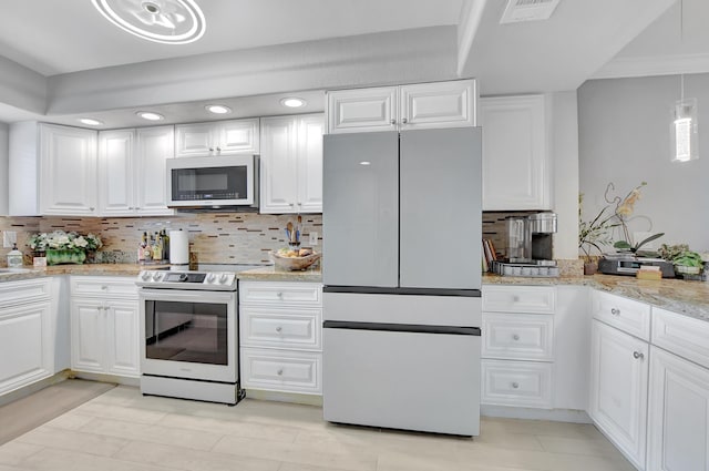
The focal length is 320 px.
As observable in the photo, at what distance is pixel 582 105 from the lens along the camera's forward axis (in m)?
2.56

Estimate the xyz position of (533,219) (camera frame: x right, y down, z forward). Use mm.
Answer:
(1235, -107, 2236)

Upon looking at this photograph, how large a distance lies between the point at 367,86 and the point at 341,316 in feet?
4.82

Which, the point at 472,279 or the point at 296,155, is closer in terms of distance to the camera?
the point at 472,279

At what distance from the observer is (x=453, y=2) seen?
1779 mm

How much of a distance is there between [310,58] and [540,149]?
5.46 feet

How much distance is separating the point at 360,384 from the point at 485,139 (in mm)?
1824

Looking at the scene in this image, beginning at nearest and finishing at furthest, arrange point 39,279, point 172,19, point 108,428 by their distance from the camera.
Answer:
point 172,19
point 108,428
point 39,279

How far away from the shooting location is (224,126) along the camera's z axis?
2.68m

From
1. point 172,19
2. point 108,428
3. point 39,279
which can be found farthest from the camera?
point 39,279

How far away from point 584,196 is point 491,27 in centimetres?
167

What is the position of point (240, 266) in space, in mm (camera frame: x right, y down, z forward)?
(-1019, 278, 2908)

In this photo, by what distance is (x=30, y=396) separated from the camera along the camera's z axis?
244cm

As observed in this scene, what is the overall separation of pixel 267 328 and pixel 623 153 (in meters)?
3.01

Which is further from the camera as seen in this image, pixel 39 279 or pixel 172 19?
pixel 39 279

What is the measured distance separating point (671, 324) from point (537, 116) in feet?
4.83

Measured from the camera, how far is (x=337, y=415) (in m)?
2.00

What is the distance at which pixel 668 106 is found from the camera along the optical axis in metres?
2.47

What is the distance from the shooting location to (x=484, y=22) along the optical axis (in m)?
1.51

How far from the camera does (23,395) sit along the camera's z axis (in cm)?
242

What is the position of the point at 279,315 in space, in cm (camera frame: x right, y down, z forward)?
(-52, 56, 227)

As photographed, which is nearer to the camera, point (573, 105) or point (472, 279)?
point (472, 279)

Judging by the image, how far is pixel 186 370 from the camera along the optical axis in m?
2.37
